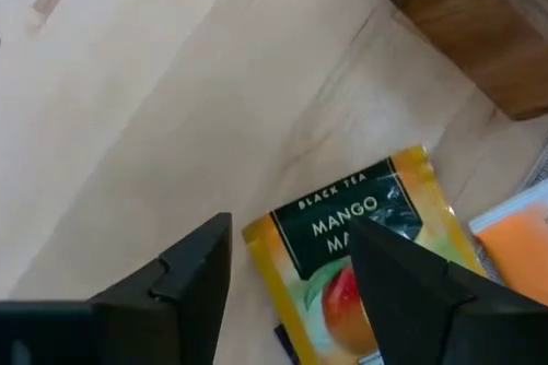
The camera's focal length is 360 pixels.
lateral and vertical end effector move to the mango tea sachet at 314,249 ... 0.005 metres right / 0.006 metres down
depth at the mango tea sachet at 314,249 ... 0.111 metres
